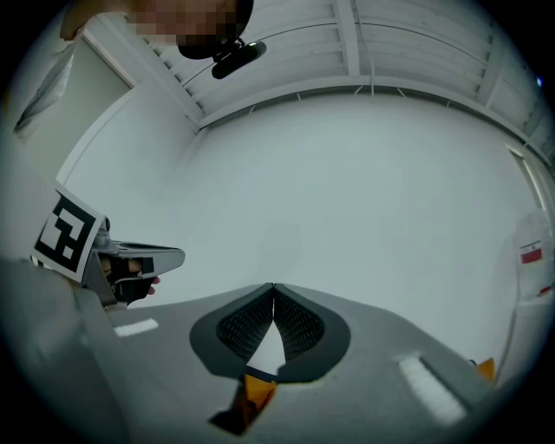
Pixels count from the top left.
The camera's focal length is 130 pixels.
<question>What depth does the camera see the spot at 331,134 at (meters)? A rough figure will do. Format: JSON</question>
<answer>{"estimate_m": 0.72}</answer>
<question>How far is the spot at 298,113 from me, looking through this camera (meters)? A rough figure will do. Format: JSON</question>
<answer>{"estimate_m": 0.93}</answer>
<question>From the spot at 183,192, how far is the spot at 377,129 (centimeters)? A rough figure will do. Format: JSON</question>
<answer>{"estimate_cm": 158}</answer>
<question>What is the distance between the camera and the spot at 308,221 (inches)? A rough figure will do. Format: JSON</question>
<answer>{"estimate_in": 22}</answer>
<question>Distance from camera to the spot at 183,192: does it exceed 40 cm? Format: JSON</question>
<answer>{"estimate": true}</answer>
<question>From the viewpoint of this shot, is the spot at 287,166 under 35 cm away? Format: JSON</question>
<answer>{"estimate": false}</answer>
